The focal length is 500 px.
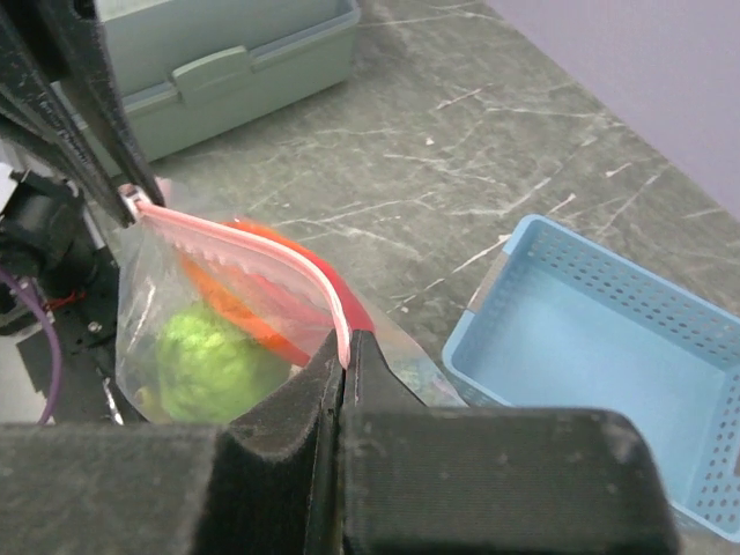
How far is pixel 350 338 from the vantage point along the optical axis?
0.131 meters

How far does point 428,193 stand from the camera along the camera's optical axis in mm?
662

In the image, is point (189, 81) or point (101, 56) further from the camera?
point (189, 81)

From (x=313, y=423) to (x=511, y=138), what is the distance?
705 mm

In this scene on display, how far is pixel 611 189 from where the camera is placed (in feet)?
2.221

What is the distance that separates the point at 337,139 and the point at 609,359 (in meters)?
0.447

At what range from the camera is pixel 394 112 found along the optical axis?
726 mm

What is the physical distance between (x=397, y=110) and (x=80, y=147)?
590mm

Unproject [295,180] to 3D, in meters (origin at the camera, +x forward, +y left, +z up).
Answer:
(0.664, 0.098, 0.128)

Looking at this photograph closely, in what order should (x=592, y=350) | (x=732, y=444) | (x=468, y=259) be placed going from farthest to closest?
(x=468, y=259) → (x=592, y=350) → (x=732, y=444)

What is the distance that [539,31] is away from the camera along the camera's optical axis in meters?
0.791

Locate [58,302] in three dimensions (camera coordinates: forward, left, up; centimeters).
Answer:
(55.6, 34.6, -2.8)

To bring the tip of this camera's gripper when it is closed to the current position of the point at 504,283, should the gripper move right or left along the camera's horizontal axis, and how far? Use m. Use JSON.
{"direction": "right", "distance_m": 0.166}

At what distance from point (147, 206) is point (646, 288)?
512mm

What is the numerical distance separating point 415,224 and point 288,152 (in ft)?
0.671

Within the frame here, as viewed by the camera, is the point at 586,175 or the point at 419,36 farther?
the point at 419,36

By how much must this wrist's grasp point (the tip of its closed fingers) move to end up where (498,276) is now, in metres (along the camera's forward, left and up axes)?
(0.368, -0.138, 0.019)

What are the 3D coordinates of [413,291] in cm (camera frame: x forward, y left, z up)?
(59.6, -5.2, -1.7)

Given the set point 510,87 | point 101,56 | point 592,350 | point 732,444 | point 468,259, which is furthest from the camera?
point 510,87

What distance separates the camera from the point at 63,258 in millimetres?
510

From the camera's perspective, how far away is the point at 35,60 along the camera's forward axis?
0.595ft

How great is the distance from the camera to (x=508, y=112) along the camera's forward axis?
73.4 centimetres

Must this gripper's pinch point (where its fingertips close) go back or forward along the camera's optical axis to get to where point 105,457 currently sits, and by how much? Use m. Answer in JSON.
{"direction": "back", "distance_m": 0.117}

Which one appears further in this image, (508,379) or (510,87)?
(510,87)

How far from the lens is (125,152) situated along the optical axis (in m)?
0.203

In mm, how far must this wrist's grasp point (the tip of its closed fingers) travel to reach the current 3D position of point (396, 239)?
484

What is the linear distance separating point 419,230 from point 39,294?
17.54 inches
